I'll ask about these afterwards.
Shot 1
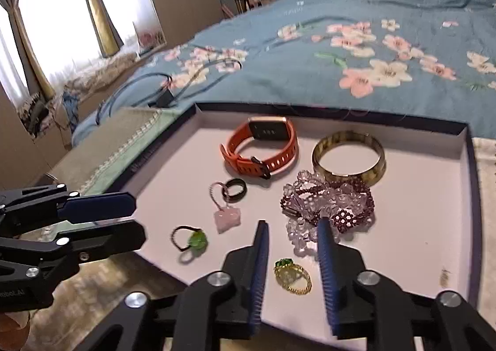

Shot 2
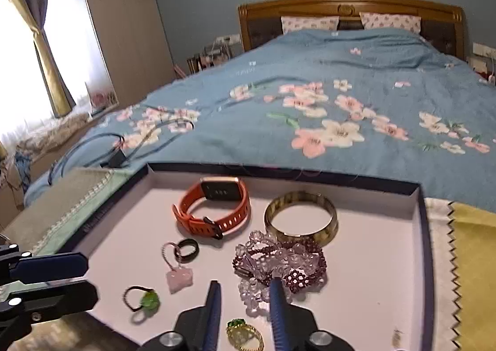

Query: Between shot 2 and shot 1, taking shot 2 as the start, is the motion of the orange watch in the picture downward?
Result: no
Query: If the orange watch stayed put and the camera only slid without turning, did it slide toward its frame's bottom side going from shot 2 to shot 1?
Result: yes
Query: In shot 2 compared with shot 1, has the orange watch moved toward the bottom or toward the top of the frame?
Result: toward the bottom
